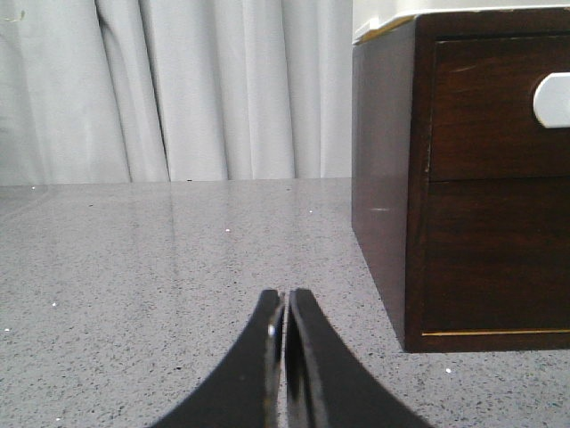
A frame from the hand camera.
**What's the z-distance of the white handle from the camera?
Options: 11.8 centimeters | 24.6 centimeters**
24.6 centimeters

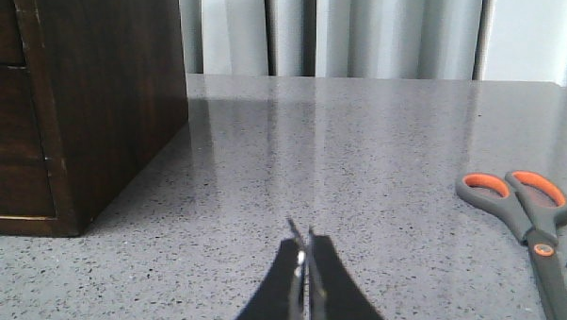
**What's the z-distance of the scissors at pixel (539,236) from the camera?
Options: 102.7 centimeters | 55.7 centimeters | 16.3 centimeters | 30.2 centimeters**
30.2 centimeters

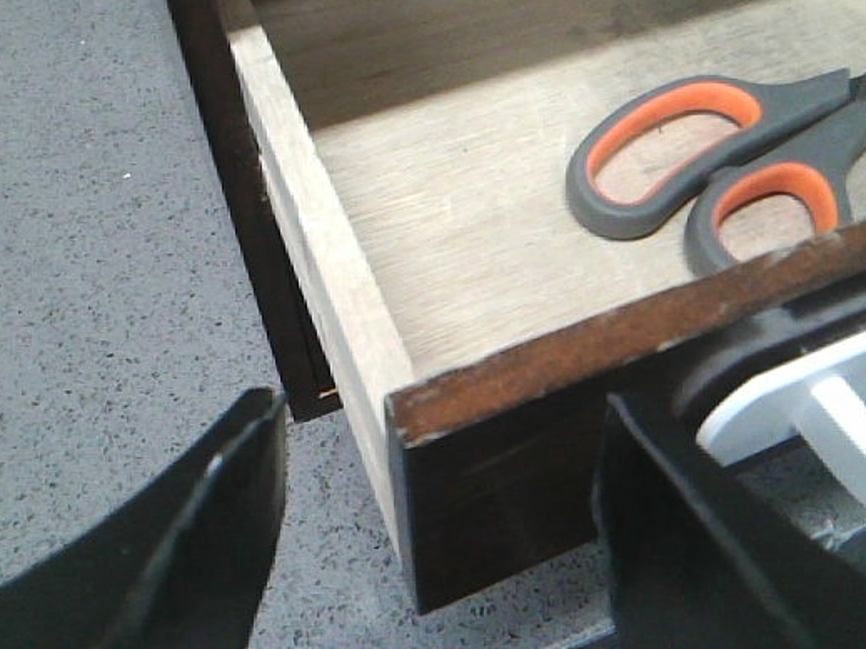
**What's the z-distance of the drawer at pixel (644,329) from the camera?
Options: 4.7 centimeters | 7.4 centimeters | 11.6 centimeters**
11.6 centimeters

